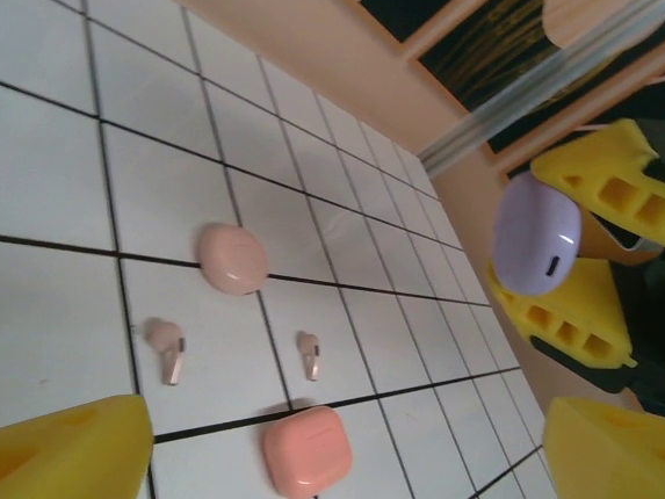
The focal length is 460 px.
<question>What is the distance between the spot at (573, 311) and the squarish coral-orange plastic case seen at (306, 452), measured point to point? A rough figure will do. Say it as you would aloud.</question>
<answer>sixteen centimetres</answer>
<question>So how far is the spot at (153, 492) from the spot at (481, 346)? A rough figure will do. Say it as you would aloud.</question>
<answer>forty-eight centimetres</answer>
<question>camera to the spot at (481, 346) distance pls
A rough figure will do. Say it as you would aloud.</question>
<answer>fifty-nine centimetres</answer>
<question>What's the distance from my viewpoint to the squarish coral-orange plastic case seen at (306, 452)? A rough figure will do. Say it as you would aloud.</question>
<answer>twenty-six centimetres</answer>
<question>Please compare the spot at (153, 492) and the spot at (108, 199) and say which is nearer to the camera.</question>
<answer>the spot at (153, 492)</answer>
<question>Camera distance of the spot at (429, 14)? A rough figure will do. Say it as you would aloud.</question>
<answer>sixty centimetres</answer>
